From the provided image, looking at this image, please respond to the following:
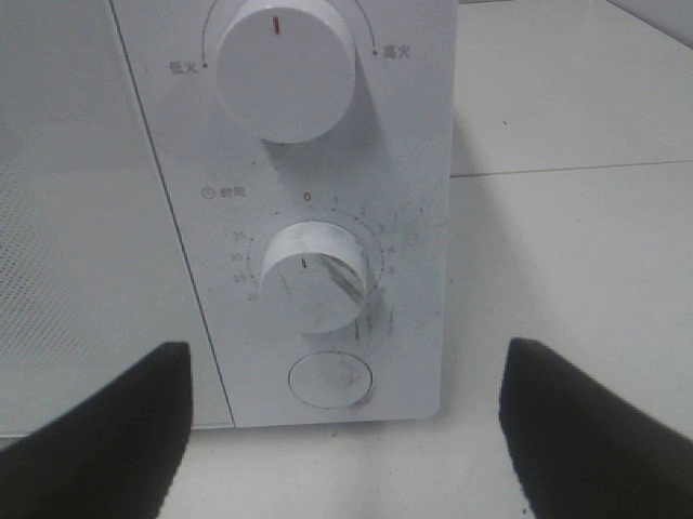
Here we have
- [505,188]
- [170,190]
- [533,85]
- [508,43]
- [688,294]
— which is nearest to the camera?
[170,190]

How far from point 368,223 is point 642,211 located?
0.304 m

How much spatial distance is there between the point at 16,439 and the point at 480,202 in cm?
33.8

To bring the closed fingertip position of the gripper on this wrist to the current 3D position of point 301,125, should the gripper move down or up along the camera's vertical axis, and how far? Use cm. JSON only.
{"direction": "up", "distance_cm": 6.2}

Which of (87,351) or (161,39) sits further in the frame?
(87,351)

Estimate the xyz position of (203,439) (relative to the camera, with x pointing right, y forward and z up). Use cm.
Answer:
(-7.0, 26.5, -9.8)

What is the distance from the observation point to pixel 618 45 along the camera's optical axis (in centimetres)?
72.5

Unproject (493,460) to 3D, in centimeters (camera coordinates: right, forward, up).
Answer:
(6.6, 24.6, -10.0)

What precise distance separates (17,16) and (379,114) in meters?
0.104

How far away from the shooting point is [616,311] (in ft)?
1.049

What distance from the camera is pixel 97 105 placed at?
16.4 cm

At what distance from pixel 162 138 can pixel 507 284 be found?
245 mm

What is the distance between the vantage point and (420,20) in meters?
0.149

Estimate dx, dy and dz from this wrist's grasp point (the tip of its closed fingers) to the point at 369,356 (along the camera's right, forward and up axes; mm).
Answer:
(10, 101, -17)

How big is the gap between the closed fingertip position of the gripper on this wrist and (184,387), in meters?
0.035

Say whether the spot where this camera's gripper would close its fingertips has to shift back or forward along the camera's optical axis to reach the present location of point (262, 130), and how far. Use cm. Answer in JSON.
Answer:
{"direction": "forward", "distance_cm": 3.0}

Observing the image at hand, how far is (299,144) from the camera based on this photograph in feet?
0.555

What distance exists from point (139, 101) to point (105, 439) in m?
0.112

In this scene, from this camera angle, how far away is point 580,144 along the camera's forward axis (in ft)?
1.634

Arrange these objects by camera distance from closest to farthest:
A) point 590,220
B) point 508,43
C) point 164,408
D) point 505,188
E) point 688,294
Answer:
point 164,408
point 688,294
point 590,220
point 505,188
point 508,43

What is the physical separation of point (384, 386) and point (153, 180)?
0.127 metres

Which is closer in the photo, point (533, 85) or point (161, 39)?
point (161, 39)

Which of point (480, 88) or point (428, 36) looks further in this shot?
point (480, 88)

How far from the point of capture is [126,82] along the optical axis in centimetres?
16.0

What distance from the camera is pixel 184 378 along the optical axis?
4.50 inches

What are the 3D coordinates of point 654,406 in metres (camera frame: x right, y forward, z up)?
(0.149, 0.264, -0.081)

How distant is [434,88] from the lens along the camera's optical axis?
16.0 cm
